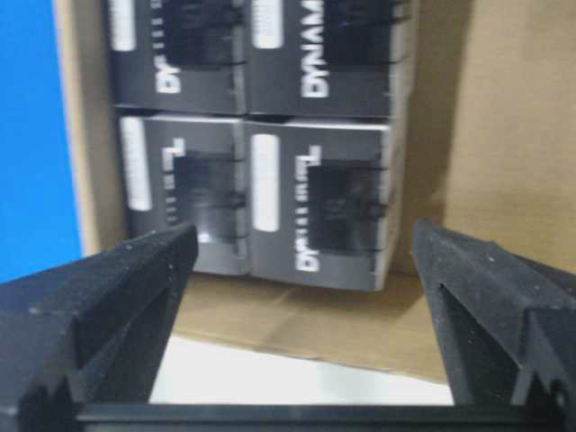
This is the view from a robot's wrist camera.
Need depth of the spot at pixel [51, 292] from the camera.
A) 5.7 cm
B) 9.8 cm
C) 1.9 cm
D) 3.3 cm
B) 9.8 cm
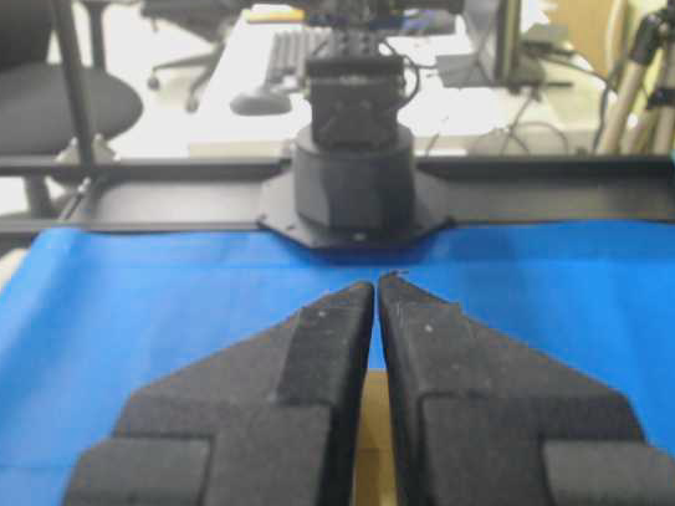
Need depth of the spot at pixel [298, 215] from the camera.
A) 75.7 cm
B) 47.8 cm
A) 75.7 cm
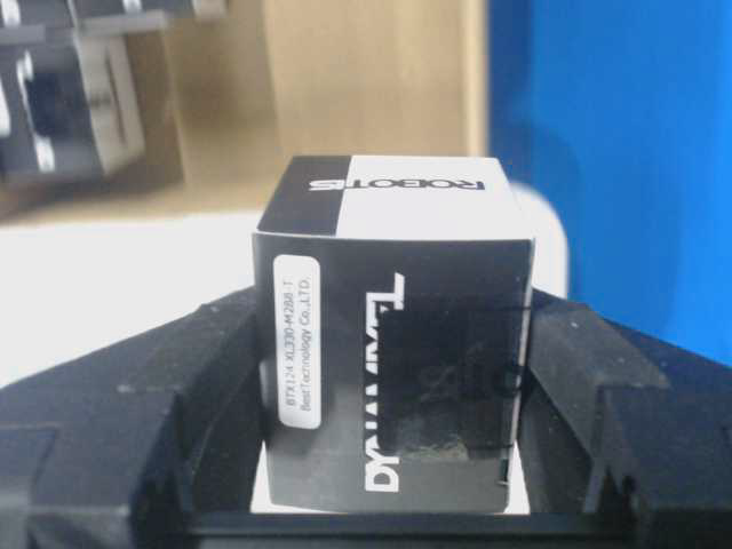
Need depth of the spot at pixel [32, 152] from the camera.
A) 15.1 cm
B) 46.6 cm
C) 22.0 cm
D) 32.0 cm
D) 32.0 cm
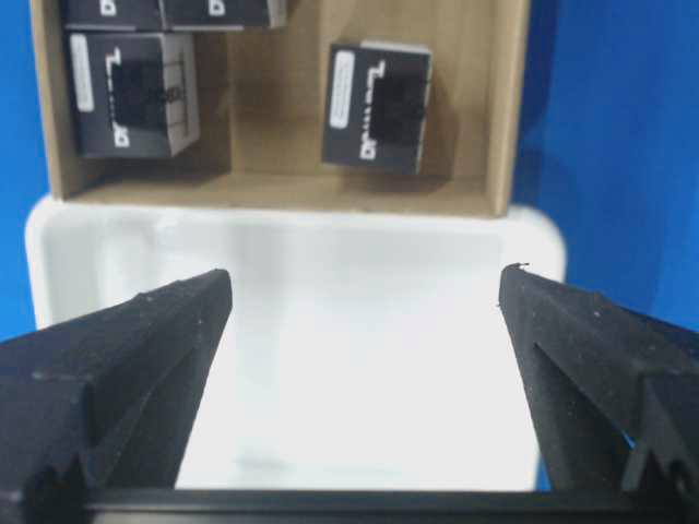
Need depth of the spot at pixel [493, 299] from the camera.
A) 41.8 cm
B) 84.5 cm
A) 41.8 cm
